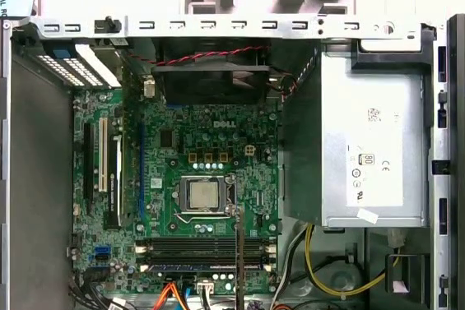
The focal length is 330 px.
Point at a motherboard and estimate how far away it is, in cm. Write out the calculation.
Position in the image: (165, 173)
Edges: (74, 186), (277, 188)
Span in pixels = sqrt((277 - 74)**2 + (188 - 186)**2) = 203 px
Real span ~ 24.1 cm
Distance from the camera = focal length * real span / span in pixels = 330 * 24.1 / 203 = 39.2 cm
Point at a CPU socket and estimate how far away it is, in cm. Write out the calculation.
Position in the image: (206, 195)
Edges: (179, 195), (235, 195)
Span in pixels = 235 - 179 = 56 px
Real span ~ 6.7 cm
Distance from the camera = focal length * real span / span in pixels = 330 * 6.7 / 56 = 39.5 cm
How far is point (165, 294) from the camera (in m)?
0.351
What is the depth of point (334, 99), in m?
0.246
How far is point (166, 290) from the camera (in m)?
0.353
